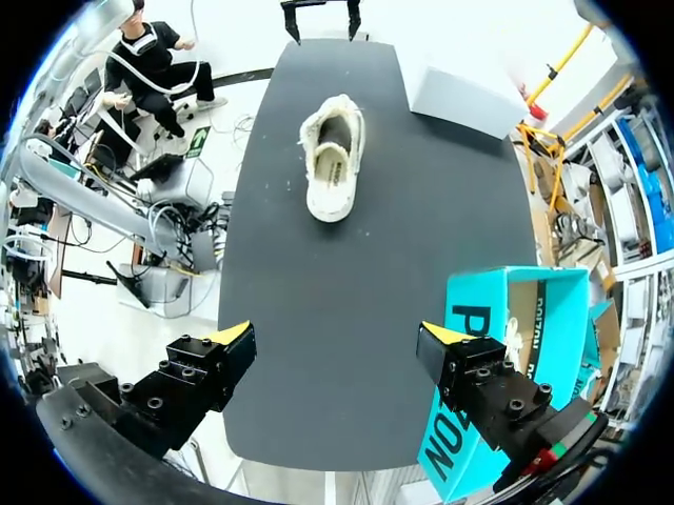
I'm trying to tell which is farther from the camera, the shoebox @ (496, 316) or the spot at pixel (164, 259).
the spot at pixel (164, 259)
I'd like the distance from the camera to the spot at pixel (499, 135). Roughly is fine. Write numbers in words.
forty-three centimetres
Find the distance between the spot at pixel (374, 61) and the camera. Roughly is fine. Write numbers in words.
forty-eight centimetres
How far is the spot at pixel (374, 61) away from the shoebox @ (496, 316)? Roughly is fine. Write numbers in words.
sixty-nine centimetres
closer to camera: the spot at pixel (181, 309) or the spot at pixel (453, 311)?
the spot at pixel (453, 311)
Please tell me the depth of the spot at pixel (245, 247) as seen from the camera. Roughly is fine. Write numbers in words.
thirty-six centimetres
